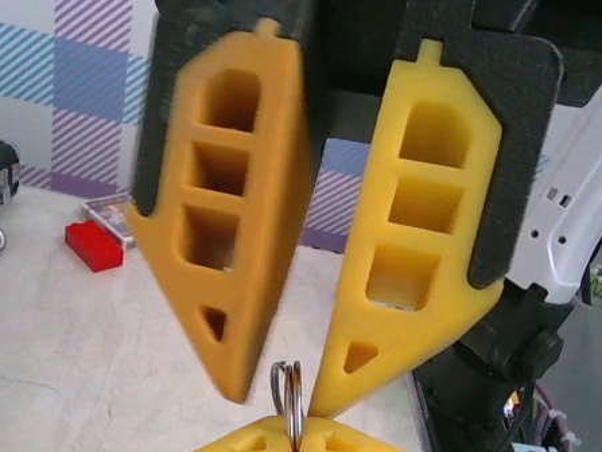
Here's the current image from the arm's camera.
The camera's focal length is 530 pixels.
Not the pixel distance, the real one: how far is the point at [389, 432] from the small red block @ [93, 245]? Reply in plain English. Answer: The direct distance between the point at [389, 432] and the small red block @ [93, 245] works out to 33.2 centimeters.
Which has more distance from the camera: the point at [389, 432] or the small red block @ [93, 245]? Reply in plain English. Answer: In terms of distance to the camera, between the small red block @ [93, 245] and the point at [389, 432] the larger belongs to the small red block @ [93, 245].
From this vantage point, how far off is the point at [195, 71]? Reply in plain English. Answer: From where the picture was taken, the point at [195, 71] is about 9.2 centimeters away.
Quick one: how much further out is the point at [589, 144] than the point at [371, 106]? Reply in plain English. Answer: How much farther the point at [589, 144] is than the point at [371, 106] from the camera: 23.6 centimeters.
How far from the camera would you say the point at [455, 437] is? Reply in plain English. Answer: The scene depth at the point at [455, 437] is 42.4 centimeters.
